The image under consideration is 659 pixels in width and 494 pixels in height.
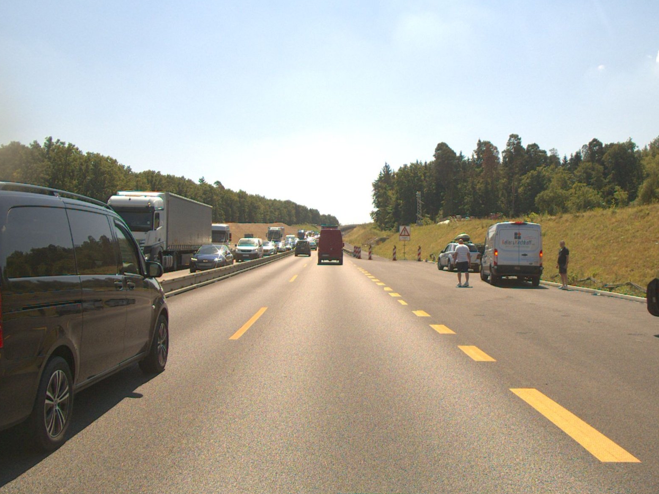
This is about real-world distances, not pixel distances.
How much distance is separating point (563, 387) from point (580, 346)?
3.60 meters

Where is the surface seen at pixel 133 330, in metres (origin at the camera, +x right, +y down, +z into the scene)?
(-1.99, 0.81, 6.96)

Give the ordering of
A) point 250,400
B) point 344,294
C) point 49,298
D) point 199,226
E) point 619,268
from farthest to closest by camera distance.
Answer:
point 199,226 > point 619,268 > point 344,294 > point 250,400 > point 49,298

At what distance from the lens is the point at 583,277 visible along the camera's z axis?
28.7 m

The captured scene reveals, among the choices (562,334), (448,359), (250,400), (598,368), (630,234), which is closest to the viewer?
(250,400)

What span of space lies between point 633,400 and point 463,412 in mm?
1886

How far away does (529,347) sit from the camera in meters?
10.5

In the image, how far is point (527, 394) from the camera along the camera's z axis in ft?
23.8

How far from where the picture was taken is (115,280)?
673 cm

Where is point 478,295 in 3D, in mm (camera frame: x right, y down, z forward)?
(4706, 1469, 21390)

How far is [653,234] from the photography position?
2864 cm

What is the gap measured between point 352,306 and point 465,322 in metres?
4.13

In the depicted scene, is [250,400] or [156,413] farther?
[250,400]

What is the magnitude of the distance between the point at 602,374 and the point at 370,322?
6046 mm

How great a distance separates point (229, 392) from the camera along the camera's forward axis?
7.31m

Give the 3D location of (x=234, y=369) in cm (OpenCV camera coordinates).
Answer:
(-119, 147, 862)

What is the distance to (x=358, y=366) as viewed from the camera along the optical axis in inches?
348

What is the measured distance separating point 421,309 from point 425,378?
8.72 metres

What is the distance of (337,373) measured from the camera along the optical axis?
8.26 m

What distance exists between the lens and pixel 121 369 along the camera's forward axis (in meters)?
6.79

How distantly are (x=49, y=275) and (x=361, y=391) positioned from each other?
3.54 metres

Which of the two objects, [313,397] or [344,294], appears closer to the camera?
[313,397]

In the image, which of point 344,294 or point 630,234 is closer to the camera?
point 344,294
